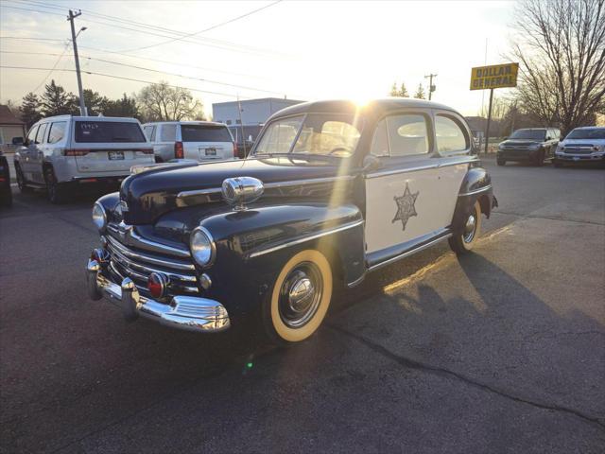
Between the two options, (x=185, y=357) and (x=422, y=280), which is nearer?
(x=185, y=357)

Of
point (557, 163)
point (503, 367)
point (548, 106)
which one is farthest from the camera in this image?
point (548, 106)

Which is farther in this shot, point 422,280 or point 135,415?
point 422,280

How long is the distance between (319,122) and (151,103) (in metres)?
78.3

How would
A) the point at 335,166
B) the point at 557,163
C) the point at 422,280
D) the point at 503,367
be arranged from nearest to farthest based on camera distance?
the point at 503,367 < the point at 335,166 < the point at 422,280 < the point at 557,163

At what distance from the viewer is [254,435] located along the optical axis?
2.15m

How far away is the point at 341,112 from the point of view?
148 inches

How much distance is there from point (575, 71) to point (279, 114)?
96.2 ft

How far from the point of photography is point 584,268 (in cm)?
475

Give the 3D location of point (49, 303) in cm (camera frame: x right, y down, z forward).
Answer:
(-246, 74, 392)

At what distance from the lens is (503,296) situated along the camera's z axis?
3.95m

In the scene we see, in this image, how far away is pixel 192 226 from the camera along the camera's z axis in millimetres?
2594

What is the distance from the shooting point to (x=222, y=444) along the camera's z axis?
2090mm

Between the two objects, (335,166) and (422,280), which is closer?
(335,166)

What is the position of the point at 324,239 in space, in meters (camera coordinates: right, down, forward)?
(0.16, 0.09, 2.97)

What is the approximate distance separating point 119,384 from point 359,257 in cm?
195

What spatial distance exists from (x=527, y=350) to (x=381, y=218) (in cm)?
157

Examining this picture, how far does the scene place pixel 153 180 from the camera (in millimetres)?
2895

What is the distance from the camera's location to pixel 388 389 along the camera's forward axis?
99.5 inches

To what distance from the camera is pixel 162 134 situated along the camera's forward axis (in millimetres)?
11102

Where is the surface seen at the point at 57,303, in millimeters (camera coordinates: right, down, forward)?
(-2384, 740, 3914)

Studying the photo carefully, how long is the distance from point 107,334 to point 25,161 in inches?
376

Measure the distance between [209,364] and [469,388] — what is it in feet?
5.68
